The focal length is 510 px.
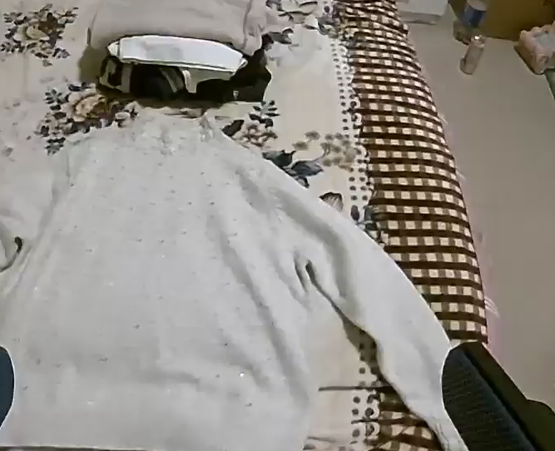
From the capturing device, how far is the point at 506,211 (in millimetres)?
1623

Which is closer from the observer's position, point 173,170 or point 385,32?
point 173,170

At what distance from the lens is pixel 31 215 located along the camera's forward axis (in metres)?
0.829

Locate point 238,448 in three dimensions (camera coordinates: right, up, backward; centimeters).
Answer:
(-5.0, -32.3, -68.7)

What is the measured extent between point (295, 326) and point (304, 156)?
34.9cm

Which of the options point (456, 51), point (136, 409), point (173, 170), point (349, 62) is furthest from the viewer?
point (456, 51)

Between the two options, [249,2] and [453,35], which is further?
[453,35]

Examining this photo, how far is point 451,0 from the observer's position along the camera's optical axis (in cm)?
214.5

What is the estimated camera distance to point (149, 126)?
976mm

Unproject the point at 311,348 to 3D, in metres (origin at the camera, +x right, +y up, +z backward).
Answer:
(0.055, -0.190, -0.780)

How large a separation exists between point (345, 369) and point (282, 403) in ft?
0.369

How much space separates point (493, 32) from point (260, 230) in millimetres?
1806

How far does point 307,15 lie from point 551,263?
1.108m

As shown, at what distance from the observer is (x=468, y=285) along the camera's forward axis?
2.833 ft

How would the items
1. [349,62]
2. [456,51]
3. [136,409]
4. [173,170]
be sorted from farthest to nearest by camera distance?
[456,51] > [349,62] > [173,170] > [136,409]

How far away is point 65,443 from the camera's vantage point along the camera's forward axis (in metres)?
0.656

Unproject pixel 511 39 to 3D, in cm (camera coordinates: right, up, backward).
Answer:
(111.2, 84.1, -209.9)

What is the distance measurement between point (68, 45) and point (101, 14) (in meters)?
0.189

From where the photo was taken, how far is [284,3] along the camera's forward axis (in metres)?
1.257

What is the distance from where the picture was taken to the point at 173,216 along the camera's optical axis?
865 millimetres

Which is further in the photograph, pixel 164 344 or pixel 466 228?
pixel 466 228

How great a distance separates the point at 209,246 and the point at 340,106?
1.436 feet

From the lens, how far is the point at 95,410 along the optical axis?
68.7 centimetres
